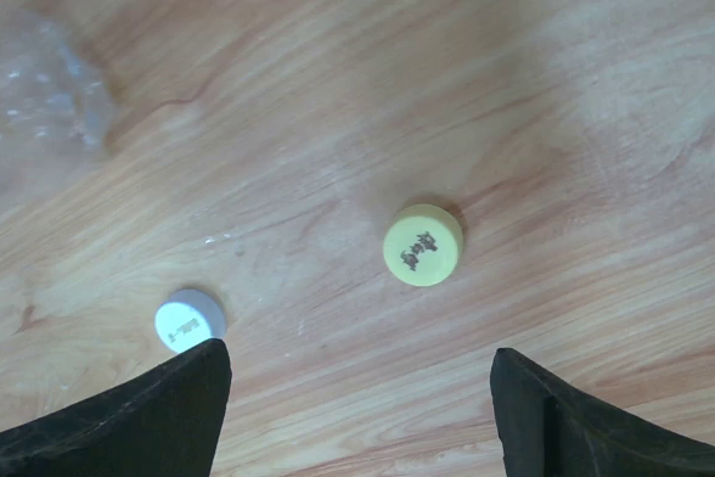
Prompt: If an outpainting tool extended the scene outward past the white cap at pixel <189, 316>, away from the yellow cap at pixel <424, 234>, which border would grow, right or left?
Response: Left

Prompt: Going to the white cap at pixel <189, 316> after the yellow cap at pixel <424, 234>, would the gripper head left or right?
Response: Left

